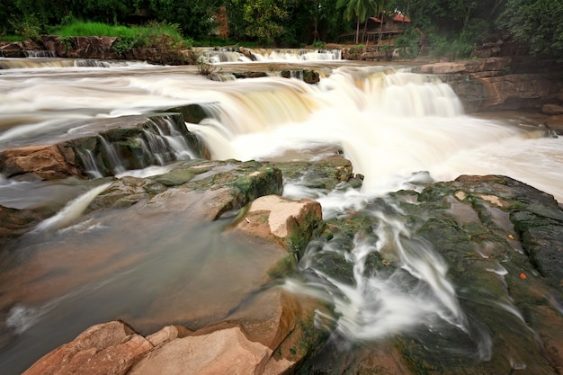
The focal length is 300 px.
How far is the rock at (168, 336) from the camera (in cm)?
168.8
